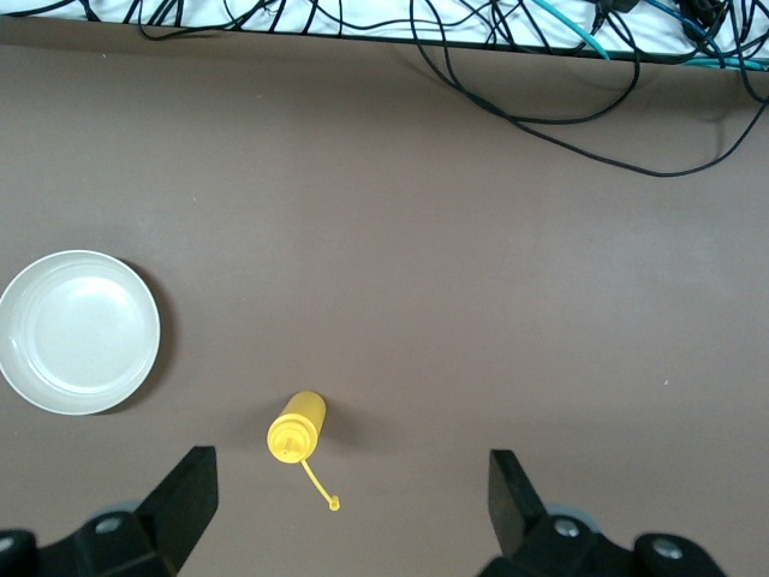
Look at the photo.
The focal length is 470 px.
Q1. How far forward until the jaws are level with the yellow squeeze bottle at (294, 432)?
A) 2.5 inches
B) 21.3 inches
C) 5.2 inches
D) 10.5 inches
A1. D

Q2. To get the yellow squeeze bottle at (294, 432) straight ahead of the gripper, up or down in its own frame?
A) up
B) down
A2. B

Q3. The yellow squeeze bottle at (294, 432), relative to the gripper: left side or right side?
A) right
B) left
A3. B

